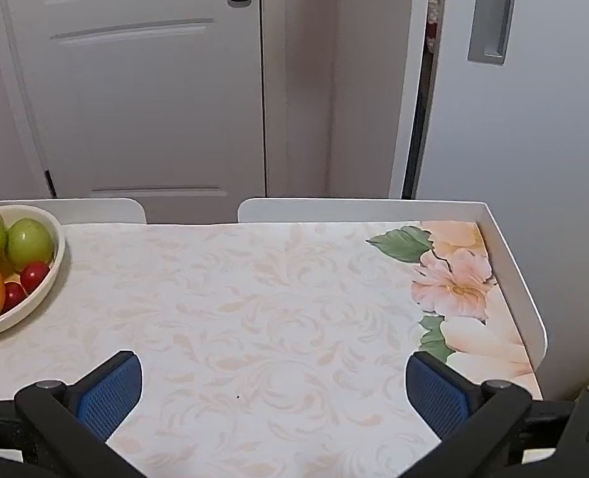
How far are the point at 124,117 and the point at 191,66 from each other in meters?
0.28

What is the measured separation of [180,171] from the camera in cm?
149.8

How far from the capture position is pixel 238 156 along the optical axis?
1467mm

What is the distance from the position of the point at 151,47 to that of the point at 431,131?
99.1cm

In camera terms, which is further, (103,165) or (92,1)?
(103,165)

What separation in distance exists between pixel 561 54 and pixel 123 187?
4.600ft

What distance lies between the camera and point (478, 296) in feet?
1.45

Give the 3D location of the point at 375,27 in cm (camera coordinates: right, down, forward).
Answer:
(12.1, -31.1, 63.1)

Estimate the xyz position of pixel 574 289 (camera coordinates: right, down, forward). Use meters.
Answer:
(0.499, 0.086, 0.722)

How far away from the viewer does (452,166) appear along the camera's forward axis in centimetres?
55.9

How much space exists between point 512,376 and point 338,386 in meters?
0.16

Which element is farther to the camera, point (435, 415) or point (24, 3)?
point (24, 3)

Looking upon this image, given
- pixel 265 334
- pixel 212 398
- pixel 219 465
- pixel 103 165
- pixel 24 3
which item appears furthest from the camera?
pixel 103 165

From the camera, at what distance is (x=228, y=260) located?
0.48m

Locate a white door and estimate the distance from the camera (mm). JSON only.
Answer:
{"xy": [139, 19], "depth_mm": 1166}

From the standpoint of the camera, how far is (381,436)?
329mm

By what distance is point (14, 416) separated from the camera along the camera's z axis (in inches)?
3.04

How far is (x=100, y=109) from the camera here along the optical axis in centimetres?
133.9

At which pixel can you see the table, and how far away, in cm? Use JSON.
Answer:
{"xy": [265, 301], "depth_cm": 43.6}
